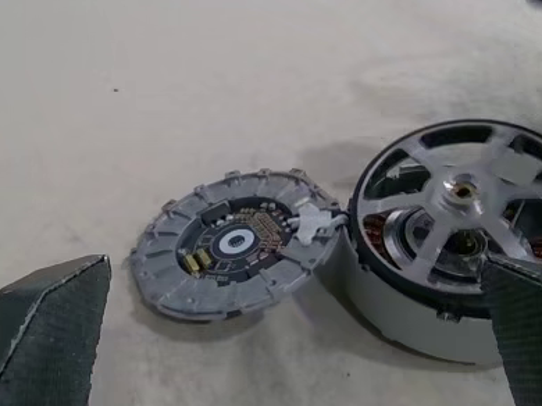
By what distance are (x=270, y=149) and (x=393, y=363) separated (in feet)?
0.494

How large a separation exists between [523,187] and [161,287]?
0.142 metres

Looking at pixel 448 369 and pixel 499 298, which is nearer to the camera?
pixel 499 298

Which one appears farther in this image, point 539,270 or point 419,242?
point 419,242

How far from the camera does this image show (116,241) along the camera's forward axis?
0.262 m

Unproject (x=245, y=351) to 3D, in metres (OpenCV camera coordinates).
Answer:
(-0.009, 0.057, 0.211)

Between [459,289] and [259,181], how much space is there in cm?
11.0

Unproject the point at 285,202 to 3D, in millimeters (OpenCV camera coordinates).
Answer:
(7, 0, 245)

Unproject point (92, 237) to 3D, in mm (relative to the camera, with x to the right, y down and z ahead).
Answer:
(-85, 16, 264)

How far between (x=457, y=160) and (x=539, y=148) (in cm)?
2.9

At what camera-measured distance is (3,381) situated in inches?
2.42

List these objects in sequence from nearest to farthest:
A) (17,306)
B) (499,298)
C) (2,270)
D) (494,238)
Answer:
1. (17,306)
2. (499,298)
3. (494,238)
4. (2,270)

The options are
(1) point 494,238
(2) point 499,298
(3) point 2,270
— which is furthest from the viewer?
(3) point 2,270

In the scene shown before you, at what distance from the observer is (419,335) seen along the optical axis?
199 millimetres

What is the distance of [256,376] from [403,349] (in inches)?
2.25

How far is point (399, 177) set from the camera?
0.225 metres

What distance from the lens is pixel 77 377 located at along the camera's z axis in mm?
84

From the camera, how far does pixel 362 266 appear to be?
0.671 feet

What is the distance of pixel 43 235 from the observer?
0.266 metres

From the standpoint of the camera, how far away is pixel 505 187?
200 millimetres

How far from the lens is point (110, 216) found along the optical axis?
0.276m

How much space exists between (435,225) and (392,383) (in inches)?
2.34

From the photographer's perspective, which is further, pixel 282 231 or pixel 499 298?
pixel 282 231
